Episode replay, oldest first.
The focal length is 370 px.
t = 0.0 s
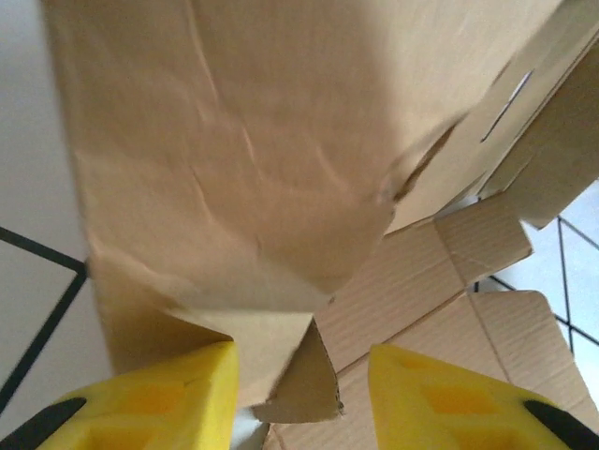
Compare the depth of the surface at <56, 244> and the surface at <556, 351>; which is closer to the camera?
The surface at <56, 244>
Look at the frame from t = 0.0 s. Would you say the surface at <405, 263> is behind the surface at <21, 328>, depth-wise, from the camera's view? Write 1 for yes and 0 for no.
1
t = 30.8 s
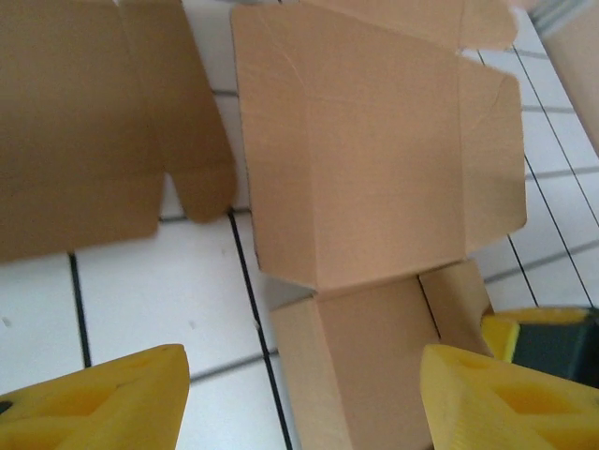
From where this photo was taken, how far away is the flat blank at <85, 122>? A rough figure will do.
Roughly 236 mm
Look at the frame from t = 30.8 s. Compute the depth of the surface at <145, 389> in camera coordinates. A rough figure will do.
Roughly 70 mm
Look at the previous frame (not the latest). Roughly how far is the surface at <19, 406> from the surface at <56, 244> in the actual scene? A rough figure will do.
Roughly 51 mm
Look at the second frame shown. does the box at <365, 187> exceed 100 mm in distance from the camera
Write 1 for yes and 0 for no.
1
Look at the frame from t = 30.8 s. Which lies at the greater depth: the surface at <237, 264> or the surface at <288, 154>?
The surface at <237, 264>
